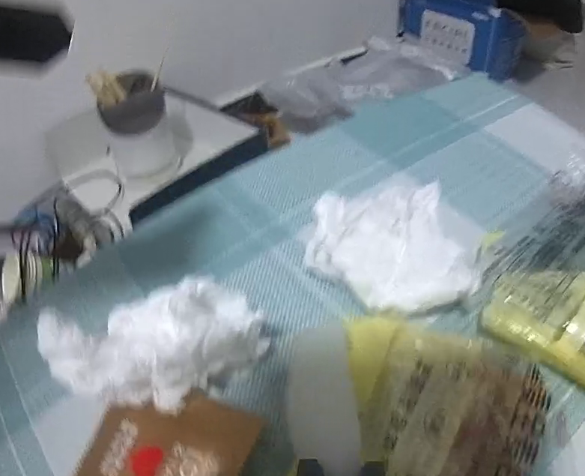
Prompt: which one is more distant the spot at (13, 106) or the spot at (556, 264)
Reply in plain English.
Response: It would be the spot at (13, 106).

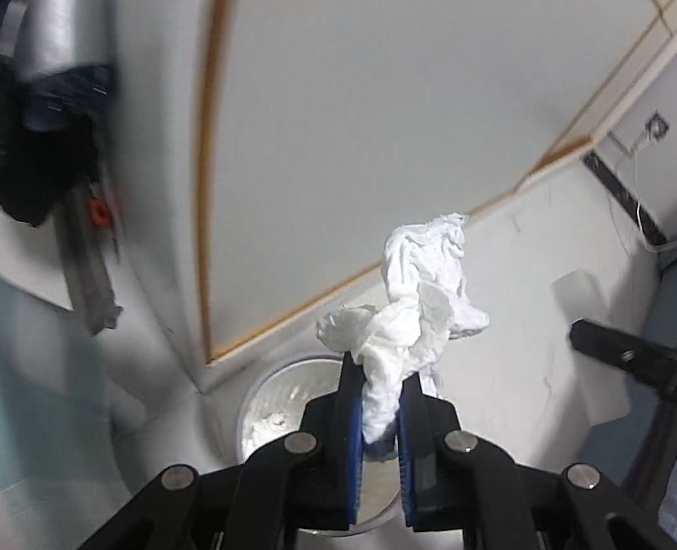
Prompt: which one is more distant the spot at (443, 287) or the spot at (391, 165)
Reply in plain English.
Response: It would be the spot at (391, 165).

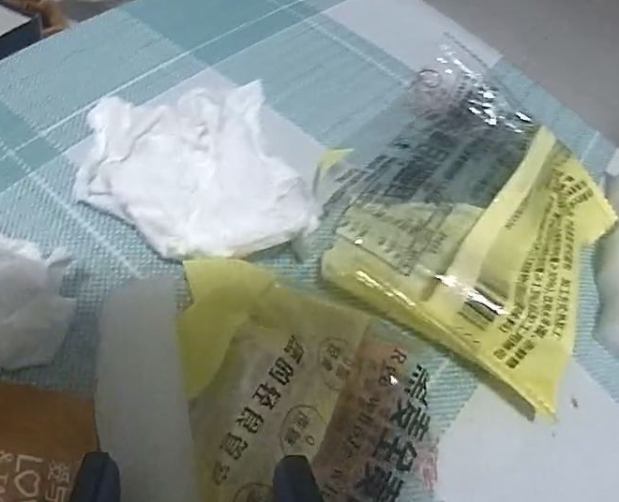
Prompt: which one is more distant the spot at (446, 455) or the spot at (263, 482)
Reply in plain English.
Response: It would be the spot at (446, 455).

